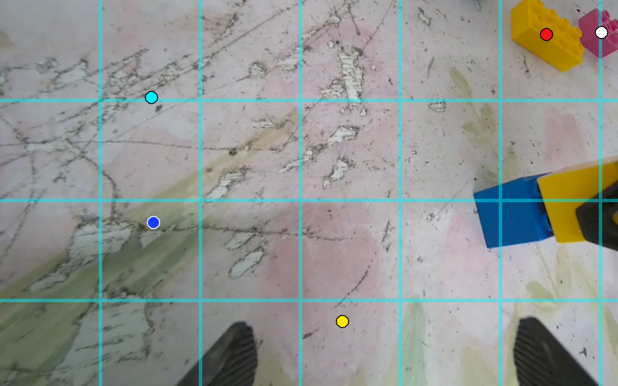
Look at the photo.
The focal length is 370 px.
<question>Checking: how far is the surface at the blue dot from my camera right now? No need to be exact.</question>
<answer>Approximately 160 millimeters</answer>
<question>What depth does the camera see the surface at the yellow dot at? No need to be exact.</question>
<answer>Approximately 176 millimeters</answer>
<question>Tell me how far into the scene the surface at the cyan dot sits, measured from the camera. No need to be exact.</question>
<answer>Approximately 168 millimeters</answer>
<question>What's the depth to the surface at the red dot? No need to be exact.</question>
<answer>Approximately 251 millimeters</answer>
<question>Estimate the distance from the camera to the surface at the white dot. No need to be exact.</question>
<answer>Approximately 285 millimeters</answer>
